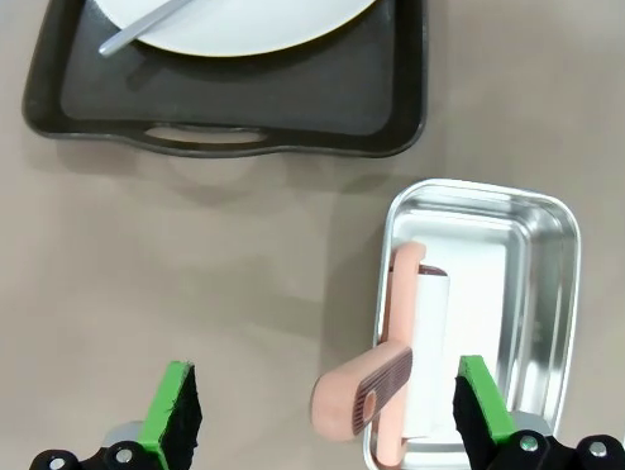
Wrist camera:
- distance camera the point at [554, 58]
- about 31.7 cm
- distance camera the point at [335, 447]
- about 29.5 cm
- distance camera the point at [130, 0]
- about 28.8 cm
- distance camera the point at [3, 257]
- about 29.3 cm
- distance camera the point at [339, 404]
- about 14.6 cm
